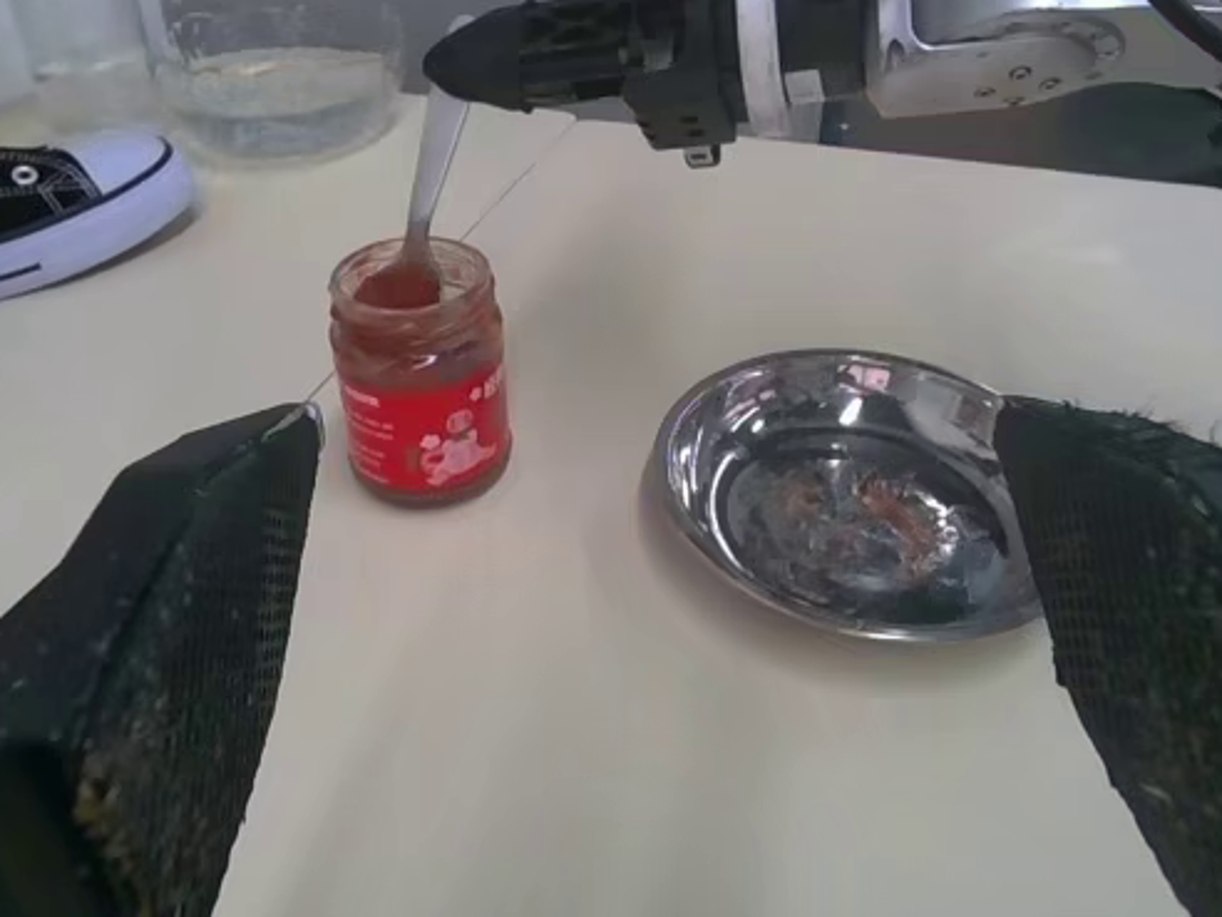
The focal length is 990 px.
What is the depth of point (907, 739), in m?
0.258
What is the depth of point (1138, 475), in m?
0.076
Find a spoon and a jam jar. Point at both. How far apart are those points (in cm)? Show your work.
Spoon: pixel (406, 284), depth ≈ 31.2 cm
Jam jar: pixel (420, 376), depth ≈ 30.3 cm
Offset across the image ≈ 3.0 cm
Depth offset = 31.2 − 30.3 = 0.9 cm
Total distance = √(offset across the image² + depth offset²) = √(3.0² + 0.9²) = 3.1 cm
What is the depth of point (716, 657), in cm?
28.1
